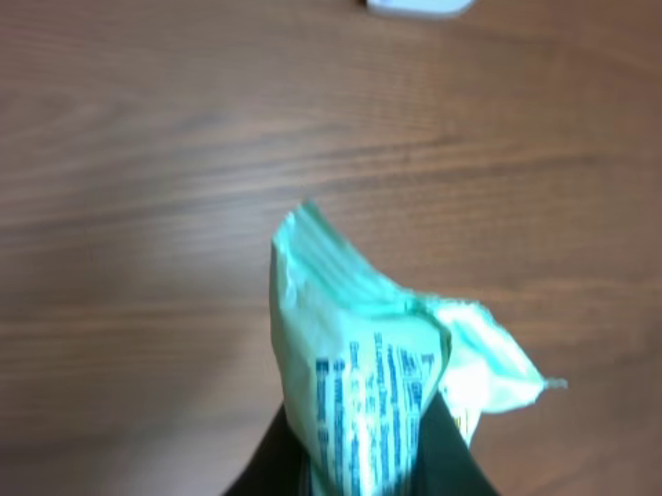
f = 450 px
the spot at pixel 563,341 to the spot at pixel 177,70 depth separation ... 10 centimetres
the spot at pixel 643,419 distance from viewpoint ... 42 centimetres
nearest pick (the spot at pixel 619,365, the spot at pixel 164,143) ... the spot at pixel 164,143
